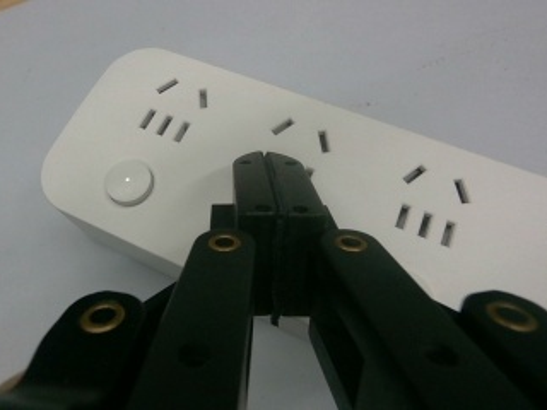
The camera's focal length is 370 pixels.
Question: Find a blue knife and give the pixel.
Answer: no blue knife visible

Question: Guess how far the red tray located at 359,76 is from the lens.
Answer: not in view

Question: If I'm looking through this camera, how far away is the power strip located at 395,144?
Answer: 12.3 centimeters

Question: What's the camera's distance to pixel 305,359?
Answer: 12.5 centimeters

